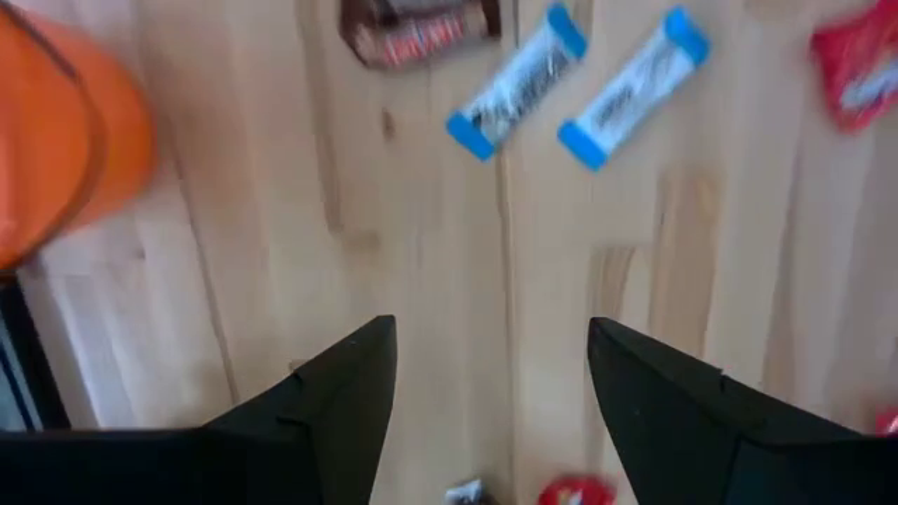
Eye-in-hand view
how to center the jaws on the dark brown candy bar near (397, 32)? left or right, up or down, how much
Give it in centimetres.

4.2 cm left; 8.7 cm up.

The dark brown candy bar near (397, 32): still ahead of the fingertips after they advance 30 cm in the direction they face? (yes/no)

No.

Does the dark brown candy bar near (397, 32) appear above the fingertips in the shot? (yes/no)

Yes.

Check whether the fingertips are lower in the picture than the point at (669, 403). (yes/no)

No.

